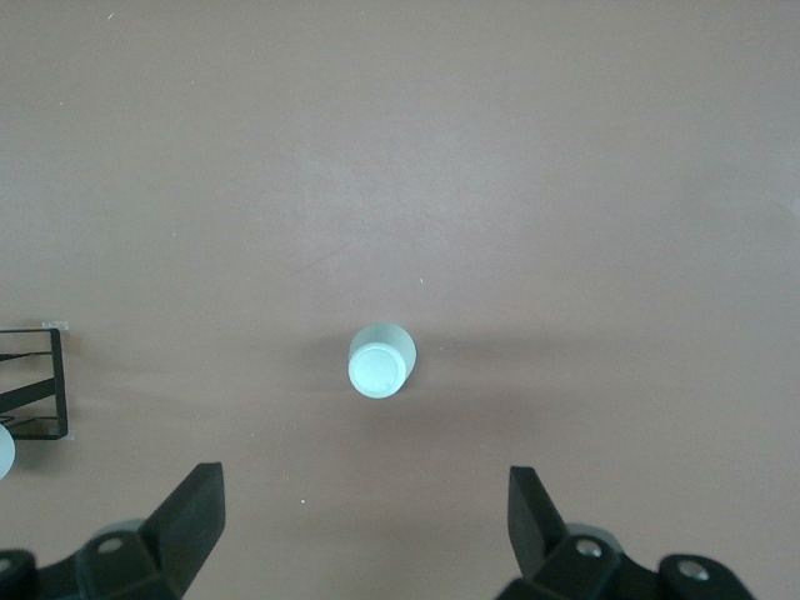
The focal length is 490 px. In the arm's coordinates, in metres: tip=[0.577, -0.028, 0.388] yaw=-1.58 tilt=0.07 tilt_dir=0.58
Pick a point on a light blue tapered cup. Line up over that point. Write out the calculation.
Light blue tapered cup: at (381, 349)
Going straight down, the gripper lands at: (402, 336)
Gap right in the picture ≈ -0.018 m
Gap up in the picture ≈ -0.005 m
Picture right, in the arm's axes = (cos(yaw), sin(yaw)) = (cos(-1.58), sin(-1.58)) = (-0.009, -1.000)
Picture up, in the arm's axes = (-sin(yaw), cos(yaw)) = (1.000, -0.009)
Move = gap right × picture right + gap up × picture up = -0.018 × (-0.009, -1.000) + (-0.005) × (1.000, -0.009) = (-0.005, 0.018) m
New position = tip + move = (0.577, -0.028) + (-0.005, 0.018) = (0.572, -0.010) m
Length of the move = √((-0.005)² + 0.018²) = 0.019 m
Lined up before moving (within 0.02 m)? 0.019 < 0.02, so yes
